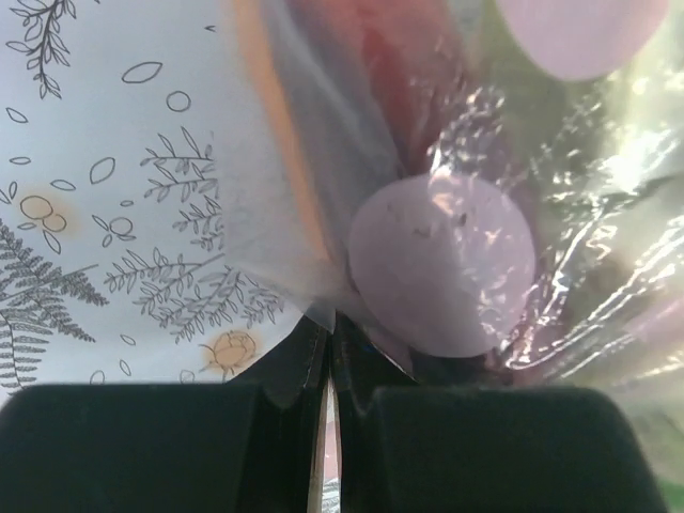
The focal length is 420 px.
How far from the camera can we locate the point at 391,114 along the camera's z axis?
4.78 inches

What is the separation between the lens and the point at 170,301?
6.02 inches

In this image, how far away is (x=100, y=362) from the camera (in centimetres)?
16.3

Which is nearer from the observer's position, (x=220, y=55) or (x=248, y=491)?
(x=248, y=491)

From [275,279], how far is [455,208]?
6.5 cm

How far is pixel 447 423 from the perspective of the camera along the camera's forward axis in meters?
0.031

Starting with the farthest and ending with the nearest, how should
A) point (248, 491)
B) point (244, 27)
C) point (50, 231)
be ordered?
point (50, 231) > point (244, 27) > point (248, 491)

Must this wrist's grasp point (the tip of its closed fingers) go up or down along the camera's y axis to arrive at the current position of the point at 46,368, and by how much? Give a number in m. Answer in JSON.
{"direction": "down", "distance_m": 0.024}

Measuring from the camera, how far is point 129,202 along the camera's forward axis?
5.16 inches

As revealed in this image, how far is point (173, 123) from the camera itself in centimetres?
12.1

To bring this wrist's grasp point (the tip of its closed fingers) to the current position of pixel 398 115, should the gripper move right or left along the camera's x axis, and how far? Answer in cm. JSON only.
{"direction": "right", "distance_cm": 2.0}

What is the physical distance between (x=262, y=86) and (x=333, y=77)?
0.067ft

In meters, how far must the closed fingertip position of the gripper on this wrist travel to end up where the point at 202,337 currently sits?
0.053

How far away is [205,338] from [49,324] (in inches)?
2.16

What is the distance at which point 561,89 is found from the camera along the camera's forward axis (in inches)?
4.79

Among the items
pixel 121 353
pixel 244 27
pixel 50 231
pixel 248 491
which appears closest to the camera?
pixel 248 491

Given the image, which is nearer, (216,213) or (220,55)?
(220,55)

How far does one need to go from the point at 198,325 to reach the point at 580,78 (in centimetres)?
15.1

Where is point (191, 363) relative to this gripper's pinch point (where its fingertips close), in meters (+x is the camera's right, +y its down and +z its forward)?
(-0.056, 0.024, 0.021)

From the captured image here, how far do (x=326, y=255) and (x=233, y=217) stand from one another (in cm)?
3.4

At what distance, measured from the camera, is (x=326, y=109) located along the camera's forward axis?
120mm

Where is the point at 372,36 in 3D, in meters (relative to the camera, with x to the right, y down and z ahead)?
(0.010, -0.060, 0.112)

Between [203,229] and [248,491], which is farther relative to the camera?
[203,229]

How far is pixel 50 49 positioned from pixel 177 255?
2.65 inches

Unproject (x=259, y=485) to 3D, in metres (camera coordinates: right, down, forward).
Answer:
(-0.006, 0.018, 0.034)

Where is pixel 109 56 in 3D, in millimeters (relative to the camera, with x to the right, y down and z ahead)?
(-59, -54, 109)

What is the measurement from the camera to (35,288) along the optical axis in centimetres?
14.2
